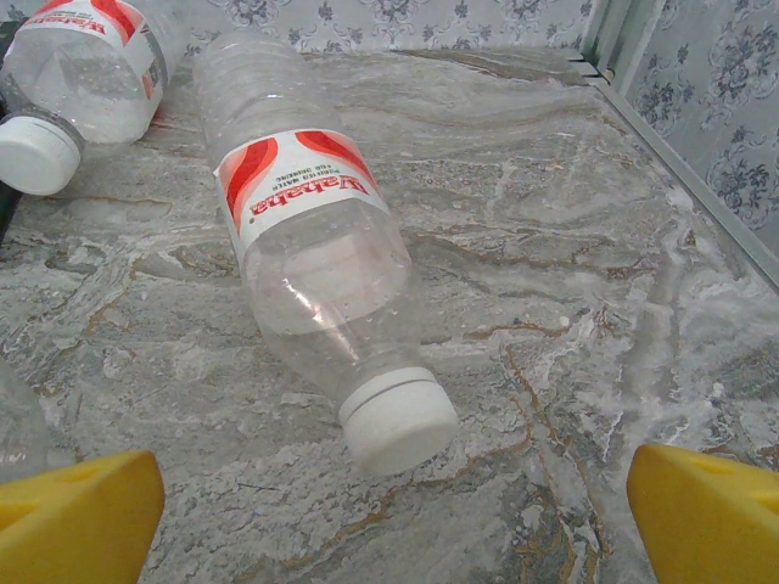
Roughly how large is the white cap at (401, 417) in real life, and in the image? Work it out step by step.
Actual span ≈ 3.1 cm
Edges: (348, 445), (447, 395)
Apparent span = √((447 - 348)² + (445 - 395)²) = 111 px
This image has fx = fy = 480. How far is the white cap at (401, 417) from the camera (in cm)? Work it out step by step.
Distance = focal length · actual span / apparent span = 480 · 3.1 / 111 = 13.4 cm
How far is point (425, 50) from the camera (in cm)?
38.1
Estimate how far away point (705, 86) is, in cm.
35.4
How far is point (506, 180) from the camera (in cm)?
27.1
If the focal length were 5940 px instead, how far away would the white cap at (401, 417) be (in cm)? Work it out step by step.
Distance = focal length · actual span / apparent span = 5940 · 3.1 / 111 = 165.9 cm
